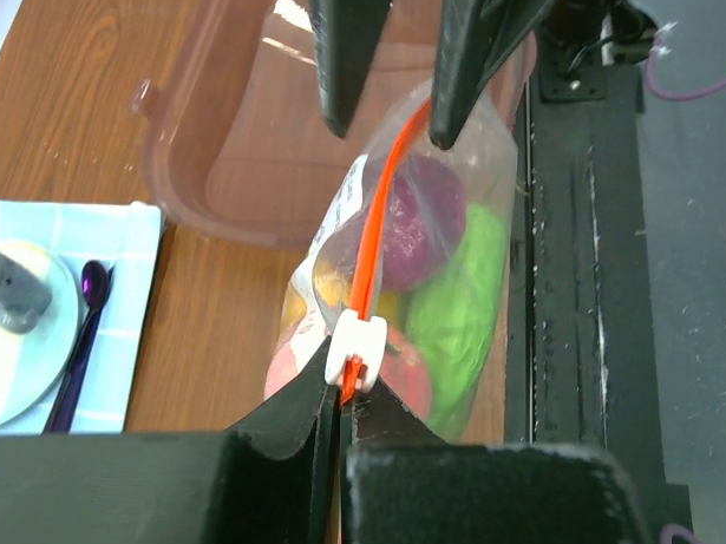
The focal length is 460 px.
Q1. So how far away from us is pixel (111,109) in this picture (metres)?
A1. Roughly 0.592 metres.

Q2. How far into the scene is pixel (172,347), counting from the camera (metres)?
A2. Roughly 0.484 metres.

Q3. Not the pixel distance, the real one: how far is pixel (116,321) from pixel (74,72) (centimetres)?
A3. Roughly 36.9 centimetres.

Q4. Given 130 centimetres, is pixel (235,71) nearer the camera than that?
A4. Yes.

